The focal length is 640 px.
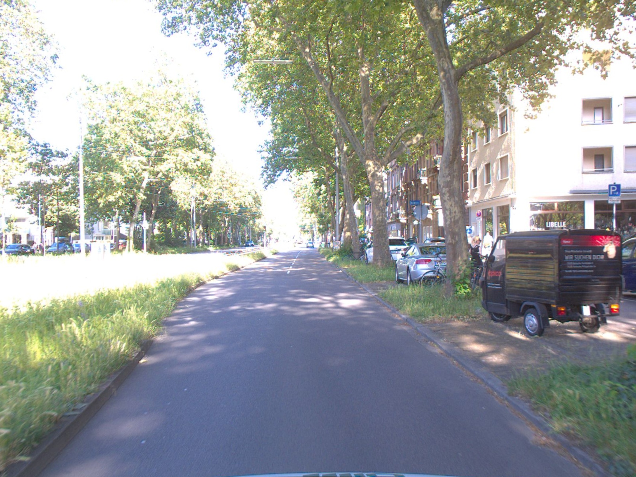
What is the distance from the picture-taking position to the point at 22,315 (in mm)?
8916

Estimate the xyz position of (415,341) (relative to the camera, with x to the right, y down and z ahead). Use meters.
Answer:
(1.49, 1.49, 9.76)

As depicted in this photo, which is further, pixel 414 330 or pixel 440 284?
pixel 440 284

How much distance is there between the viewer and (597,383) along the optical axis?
17.3ft

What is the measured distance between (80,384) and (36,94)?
49699mm

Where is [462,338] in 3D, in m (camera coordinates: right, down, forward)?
(2.13, 1.40, 9.44)

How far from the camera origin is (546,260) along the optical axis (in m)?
9.62

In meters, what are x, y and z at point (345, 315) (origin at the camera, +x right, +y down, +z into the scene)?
(0.56, 1.50, 13.18)

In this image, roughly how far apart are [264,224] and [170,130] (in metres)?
13.7

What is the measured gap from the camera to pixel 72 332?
812 cm

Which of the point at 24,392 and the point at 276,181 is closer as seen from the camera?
the point at 24,392

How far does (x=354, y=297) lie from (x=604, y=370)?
11.9 meters

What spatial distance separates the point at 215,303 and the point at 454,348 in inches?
326

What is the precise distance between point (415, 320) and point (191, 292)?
892 centimetres

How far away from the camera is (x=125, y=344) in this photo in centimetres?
752

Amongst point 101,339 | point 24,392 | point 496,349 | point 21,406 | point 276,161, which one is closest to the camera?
point 21,406

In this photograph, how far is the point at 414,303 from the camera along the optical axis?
42.8 feet

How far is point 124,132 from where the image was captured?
65.2 m

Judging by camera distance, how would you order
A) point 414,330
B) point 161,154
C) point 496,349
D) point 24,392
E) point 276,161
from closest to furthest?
point 24,392 < point 496,349 < point 414,330 < point 276,161 < point 161,154

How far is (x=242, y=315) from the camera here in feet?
42.6

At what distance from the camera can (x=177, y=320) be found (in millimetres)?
12277

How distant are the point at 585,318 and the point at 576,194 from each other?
107 ft

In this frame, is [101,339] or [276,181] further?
[276,181]
